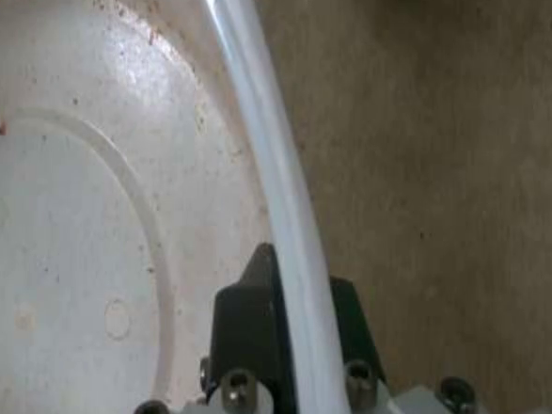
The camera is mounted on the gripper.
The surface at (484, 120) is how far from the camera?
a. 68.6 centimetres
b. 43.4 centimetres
a.
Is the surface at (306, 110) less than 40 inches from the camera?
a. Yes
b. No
a.
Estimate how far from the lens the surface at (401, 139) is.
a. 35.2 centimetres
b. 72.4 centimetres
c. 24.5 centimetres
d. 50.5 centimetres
b.
